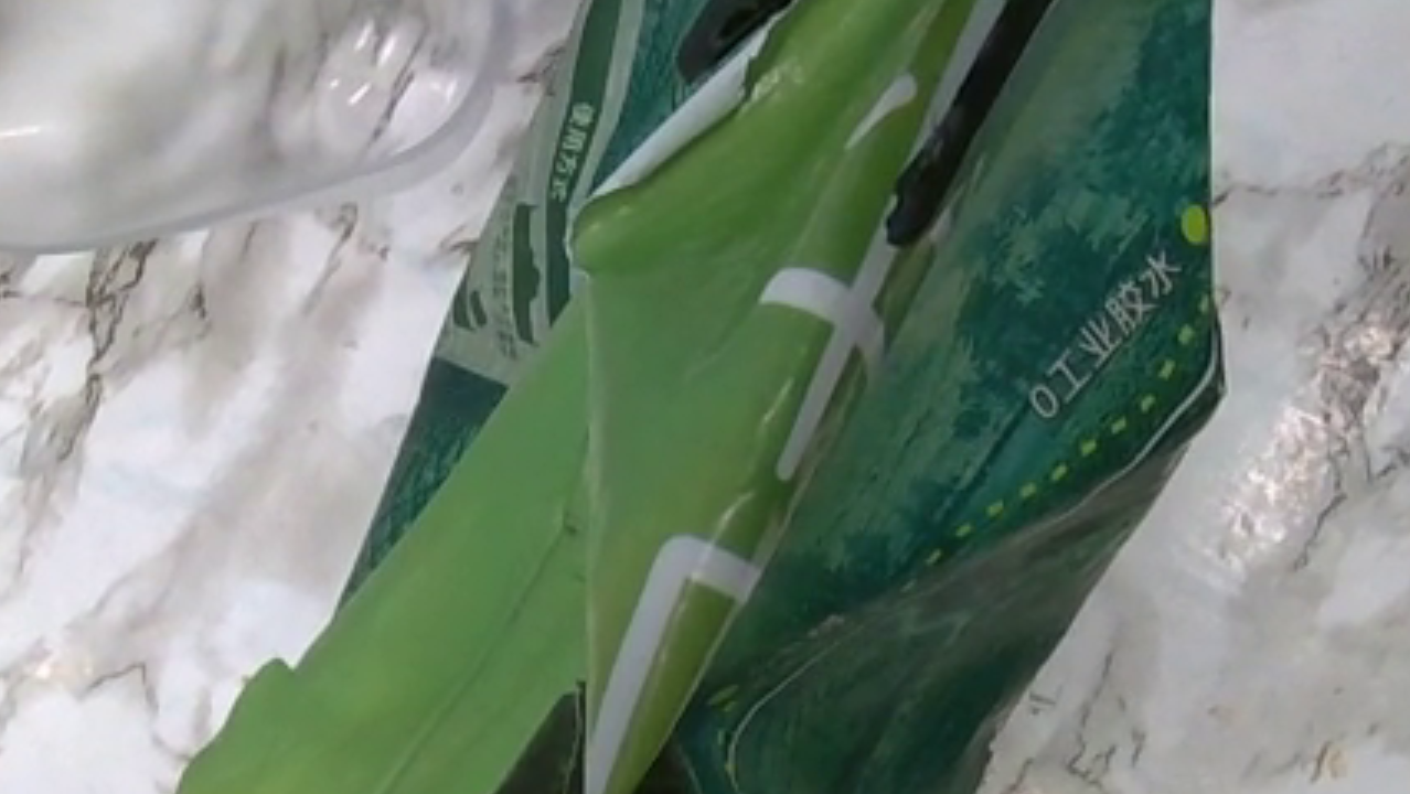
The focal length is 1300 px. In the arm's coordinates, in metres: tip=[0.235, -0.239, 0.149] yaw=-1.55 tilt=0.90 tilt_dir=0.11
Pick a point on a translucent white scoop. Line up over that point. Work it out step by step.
Translucent white scoop: at (296, 44)
Going straight down, the gripper lands at: (706, 675)
Error right in the image ≈ -0.090 m
Error up in the image ≈ 0.140 m
Image right, in the arm's axes = (cos(yaw), sin(yaw)) = (cos(-1.55), sin(-1.55)) = (0.021, -1.000)
Image up, in the arm's axes = (-sin(yaw), cos(yaw)) = (1.000, 0.021)
Move = error right * image right + error up * image up = -0.090 * (0.021, -1.000) + 0.140 * (1.000, 0.021) = (0.138, 0.093) m
Goal = tip + move = (0.235, -0.239) + (0.138, 0.093) = (0.373, -0.146) m
Distance to move = sqrt(0.138^2 + 0.093^2) = 0.166 m
Already lined up (within 0.02 m)? 0.166 >= 0.02, so no
